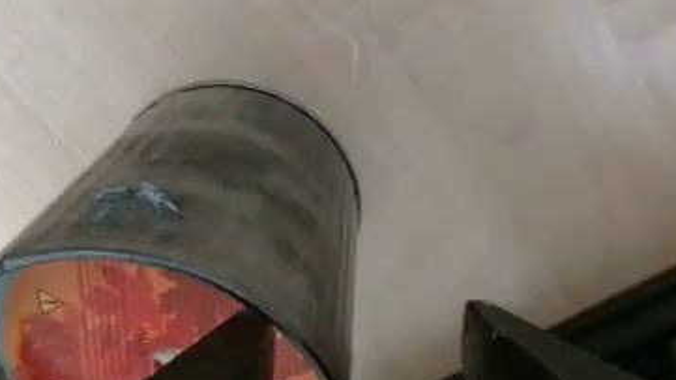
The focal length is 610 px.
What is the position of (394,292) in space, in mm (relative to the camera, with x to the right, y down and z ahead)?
(17, 33, 190)

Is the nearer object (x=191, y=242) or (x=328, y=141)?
(x=191, y=242)

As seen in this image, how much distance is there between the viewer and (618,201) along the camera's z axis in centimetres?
17.2

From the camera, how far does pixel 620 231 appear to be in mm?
175

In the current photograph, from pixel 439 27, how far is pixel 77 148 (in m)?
0.108

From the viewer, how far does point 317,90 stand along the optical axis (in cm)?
16.3

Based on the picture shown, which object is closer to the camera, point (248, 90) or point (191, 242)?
point (191, 242)

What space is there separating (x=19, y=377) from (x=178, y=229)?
0.055 metres

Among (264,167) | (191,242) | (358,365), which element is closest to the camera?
(191,242)

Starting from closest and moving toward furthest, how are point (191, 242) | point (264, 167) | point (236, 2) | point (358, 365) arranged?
point (191, 242)
point (264, 167)
point (236, 2)
point (358, 365)

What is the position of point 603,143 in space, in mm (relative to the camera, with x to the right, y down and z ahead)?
(70, -12, 165)

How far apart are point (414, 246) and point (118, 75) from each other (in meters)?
0.098

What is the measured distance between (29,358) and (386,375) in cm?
12.0

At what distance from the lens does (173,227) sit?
10.0cm

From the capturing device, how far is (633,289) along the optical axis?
18.2cm

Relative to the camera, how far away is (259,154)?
133 mm

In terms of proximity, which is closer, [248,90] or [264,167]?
[264,167]

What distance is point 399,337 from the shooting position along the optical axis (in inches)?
7.77

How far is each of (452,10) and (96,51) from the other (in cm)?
9.4

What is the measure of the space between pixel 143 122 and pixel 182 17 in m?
0.029

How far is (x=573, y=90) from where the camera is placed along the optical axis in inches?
6.27

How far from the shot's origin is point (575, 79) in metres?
0.158

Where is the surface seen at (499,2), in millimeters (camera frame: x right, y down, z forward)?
(39, -45, 151)
